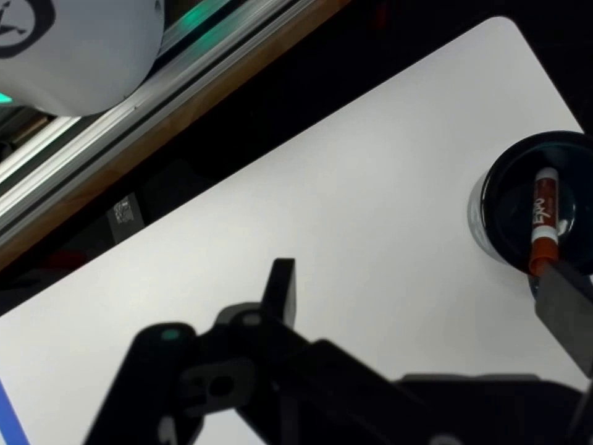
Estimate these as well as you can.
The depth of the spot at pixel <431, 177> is 0.403 m.
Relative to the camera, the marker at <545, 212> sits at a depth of 0.317 m.
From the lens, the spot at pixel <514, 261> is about 0.301 m away.
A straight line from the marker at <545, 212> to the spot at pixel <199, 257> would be 0.306 m long.
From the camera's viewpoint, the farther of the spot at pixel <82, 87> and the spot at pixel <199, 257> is the spot at pixel <199, 257>.
